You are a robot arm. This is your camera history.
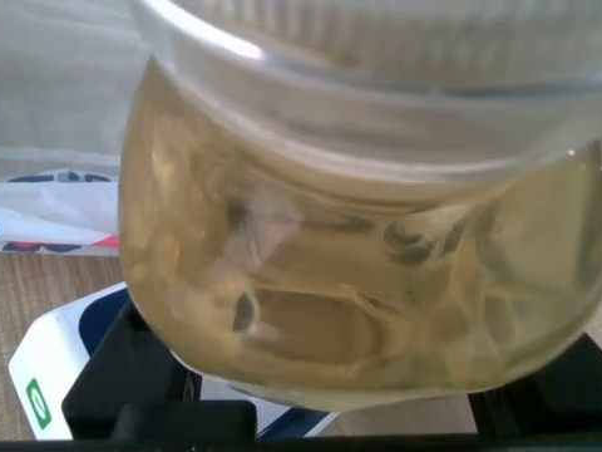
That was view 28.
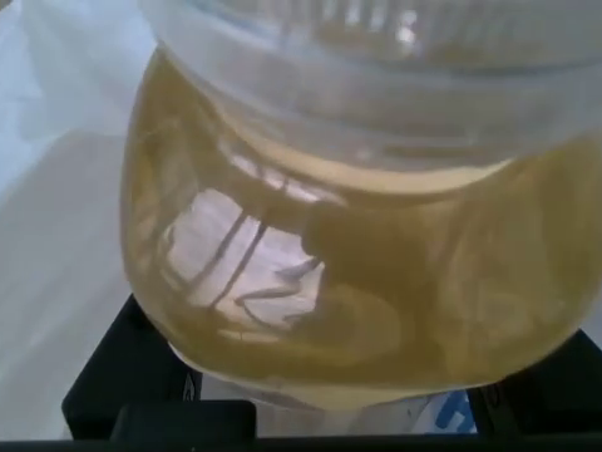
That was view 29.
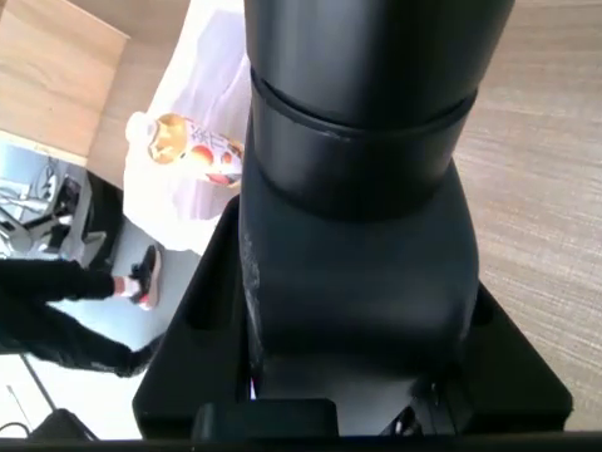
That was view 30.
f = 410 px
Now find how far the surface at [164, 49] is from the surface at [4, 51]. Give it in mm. 326
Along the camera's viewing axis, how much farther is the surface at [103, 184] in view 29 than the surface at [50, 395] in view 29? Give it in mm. 54
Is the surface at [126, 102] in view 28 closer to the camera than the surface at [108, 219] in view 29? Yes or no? no
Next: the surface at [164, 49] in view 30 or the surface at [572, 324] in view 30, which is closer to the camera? surface at [572, 324] in view 30
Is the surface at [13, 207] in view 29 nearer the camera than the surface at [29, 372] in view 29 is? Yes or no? no
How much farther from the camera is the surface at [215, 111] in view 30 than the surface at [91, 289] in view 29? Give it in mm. 424
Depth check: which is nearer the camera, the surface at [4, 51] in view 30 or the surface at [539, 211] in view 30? surface at [539, 211] in view 30
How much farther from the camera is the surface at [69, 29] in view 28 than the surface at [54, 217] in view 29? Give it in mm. 44
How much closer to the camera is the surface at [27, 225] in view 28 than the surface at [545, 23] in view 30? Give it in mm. 250
